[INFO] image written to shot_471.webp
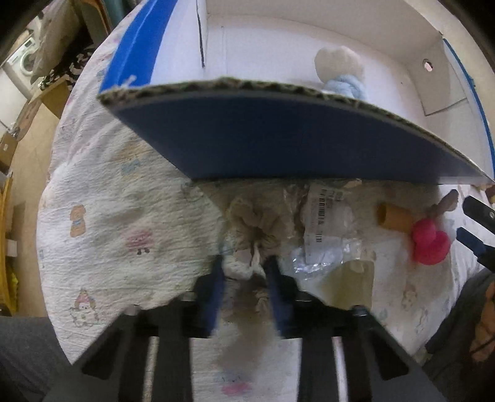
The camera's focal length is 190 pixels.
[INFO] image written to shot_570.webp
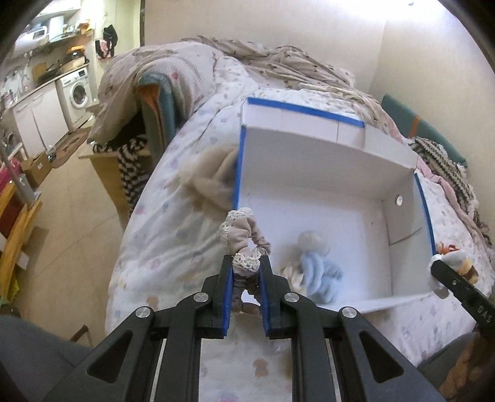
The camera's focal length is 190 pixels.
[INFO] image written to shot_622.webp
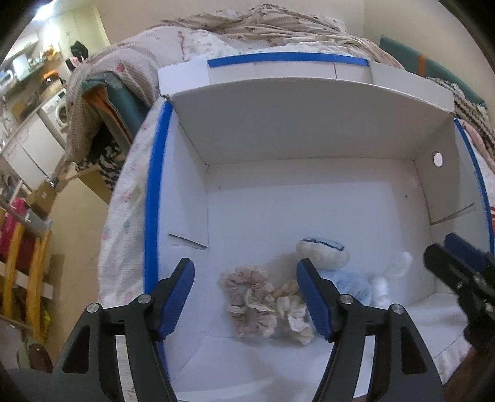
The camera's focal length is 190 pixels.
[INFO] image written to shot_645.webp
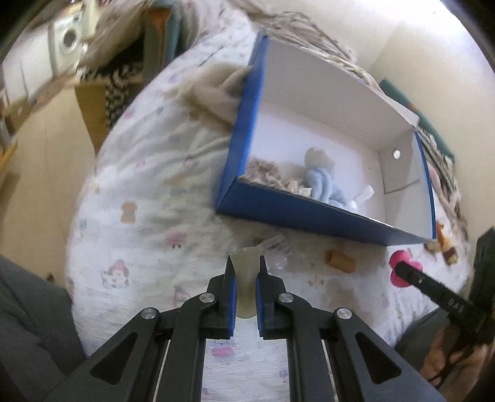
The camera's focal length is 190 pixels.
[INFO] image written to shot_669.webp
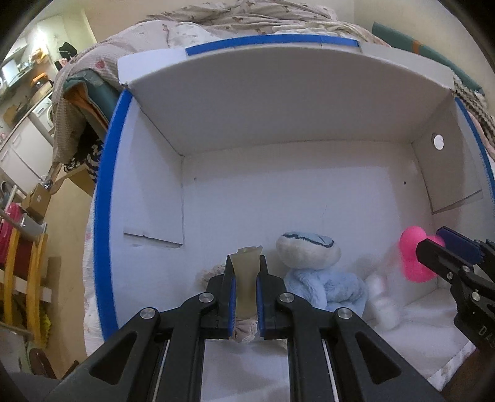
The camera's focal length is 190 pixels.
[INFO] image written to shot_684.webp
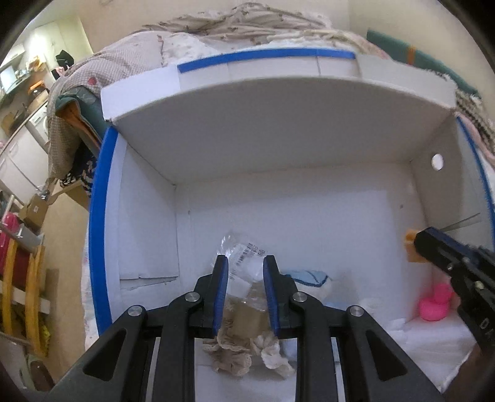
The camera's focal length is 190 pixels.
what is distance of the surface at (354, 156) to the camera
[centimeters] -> 18.5
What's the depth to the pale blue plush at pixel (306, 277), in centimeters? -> 13.7
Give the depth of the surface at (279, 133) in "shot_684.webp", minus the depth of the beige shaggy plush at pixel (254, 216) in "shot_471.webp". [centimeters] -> 2.1
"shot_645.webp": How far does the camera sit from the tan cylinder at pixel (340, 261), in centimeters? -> 25.0
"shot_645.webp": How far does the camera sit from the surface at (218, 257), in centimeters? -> 20.2
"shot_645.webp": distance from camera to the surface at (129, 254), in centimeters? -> 16.5
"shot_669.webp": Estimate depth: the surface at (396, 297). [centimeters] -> 15.0
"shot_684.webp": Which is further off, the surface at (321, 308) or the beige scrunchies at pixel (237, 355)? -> beige scrunchies at pixel (237, 355)
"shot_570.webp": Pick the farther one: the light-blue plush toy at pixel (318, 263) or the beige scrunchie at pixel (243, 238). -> light-blue plush toy
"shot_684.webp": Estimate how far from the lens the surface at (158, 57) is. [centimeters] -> 52.4
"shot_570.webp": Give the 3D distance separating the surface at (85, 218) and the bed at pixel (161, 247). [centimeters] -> 99.7
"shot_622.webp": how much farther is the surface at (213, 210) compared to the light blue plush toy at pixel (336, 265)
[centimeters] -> 7.5
